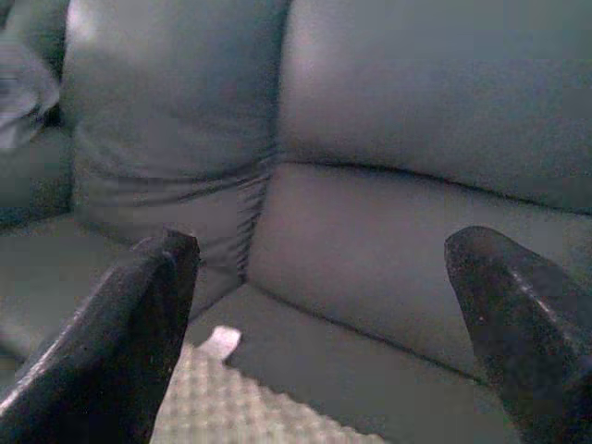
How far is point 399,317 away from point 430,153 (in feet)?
0.822

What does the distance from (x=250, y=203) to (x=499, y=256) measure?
671 mm

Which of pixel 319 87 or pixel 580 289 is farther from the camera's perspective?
pixel 319 87

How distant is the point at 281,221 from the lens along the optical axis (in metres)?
0.686

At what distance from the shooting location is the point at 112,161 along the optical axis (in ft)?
2.617

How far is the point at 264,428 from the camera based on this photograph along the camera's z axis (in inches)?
15.50

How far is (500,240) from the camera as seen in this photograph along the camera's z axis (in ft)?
0.278

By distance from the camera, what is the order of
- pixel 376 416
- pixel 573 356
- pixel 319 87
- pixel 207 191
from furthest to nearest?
pixel 207 191, pixel 319 87, pixel 376 416, pixel 573 356

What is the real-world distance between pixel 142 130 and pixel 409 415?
673 mm

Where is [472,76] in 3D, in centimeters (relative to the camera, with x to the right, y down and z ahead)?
(22.8, -18.3, 47.9)

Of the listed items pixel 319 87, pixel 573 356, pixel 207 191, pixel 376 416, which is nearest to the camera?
pixel 573 356

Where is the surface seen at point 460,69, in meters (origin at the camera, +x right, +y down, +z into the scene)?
(0.214, -0.193, 0.483)

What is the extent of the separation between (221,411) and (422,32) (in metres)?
0.530

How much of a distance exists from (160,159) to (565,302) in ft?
2.500

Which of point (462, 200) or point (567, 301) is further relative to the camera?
point (462, 200)

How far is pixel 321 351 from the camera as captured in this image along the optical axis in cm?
56.0

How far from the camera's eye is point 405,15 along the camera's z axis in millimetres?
497

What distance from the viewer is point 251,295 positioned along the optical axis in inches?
27.08

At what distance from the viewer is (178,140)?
71.7cm

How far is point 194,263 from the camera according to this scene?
0.320ft

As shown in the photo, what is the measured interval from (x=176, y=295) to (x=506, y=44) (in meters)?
0.520

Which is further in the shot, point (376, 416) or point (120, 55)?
point (120, 55)

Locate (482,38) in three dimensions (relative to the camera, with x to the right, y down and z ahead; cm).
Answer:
(23.3, -22.4, 46.2)
